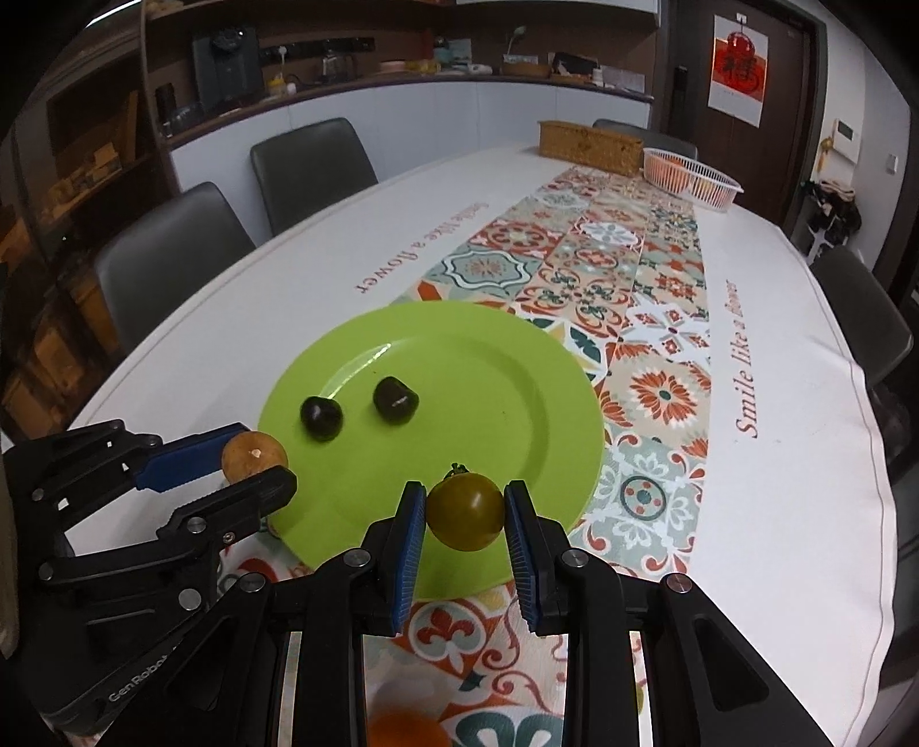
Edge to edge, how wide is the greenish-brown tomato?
28 millimeters
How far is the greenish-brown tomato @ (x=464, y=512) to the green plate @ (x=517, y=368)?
150 millimeters
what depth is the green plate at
244 millimeters
